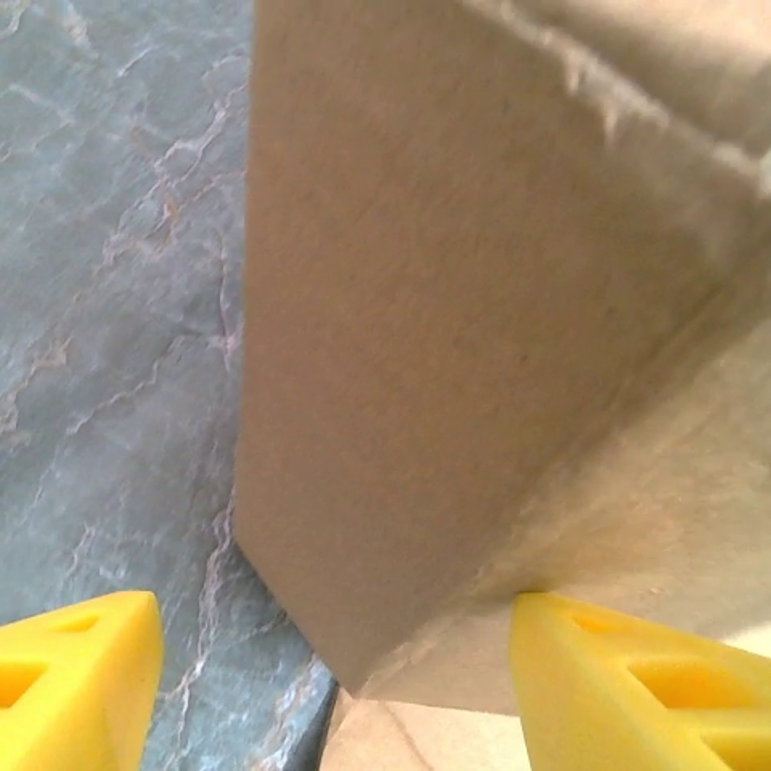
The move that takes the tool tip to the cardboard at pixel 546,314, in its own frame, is 2 centimeters to the right, 5 centimeters up and 1 centimeter back.
